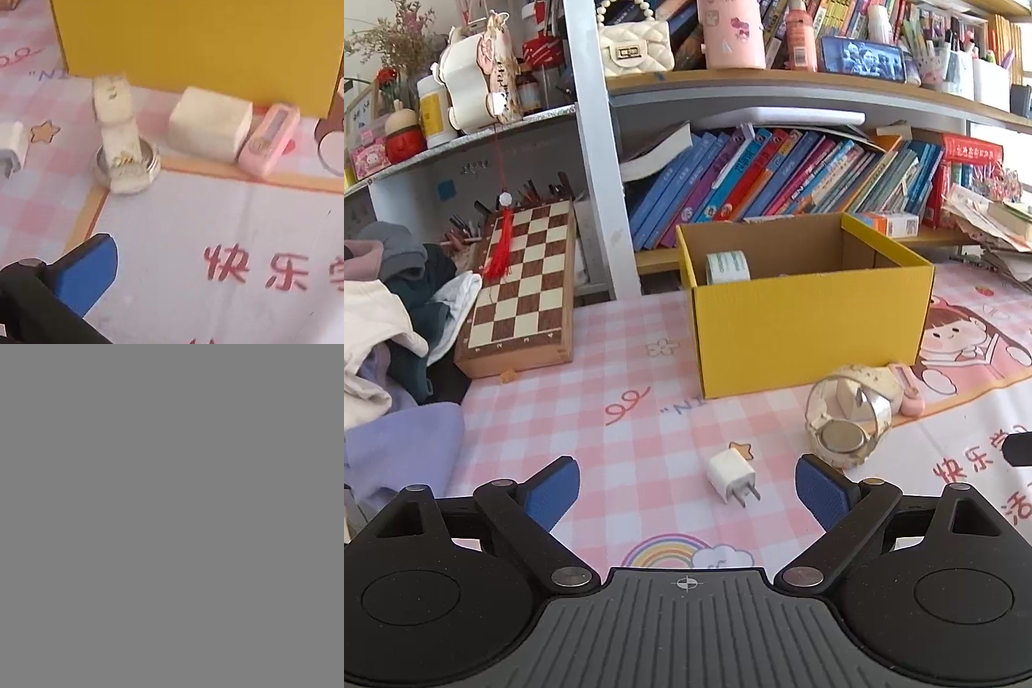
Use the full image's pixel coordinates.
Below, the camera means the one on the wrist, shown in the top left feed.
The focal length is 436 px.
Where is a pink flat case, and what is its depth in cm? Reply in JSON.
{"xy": [271, 139], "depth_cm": 30.8}
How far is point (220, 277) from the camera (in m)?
0.247
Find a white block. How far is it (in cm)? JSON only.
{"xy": [209, 124], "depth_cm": 29.8}
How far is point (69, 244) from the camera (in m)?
0.257
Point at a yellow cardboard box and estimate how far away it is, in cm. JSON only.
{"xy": [202, 34], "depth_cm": 31.4}
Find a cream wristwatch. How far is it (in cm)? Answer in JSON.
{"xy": [124, 145], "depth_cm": 23.7}
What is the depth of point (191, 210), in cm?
28.1
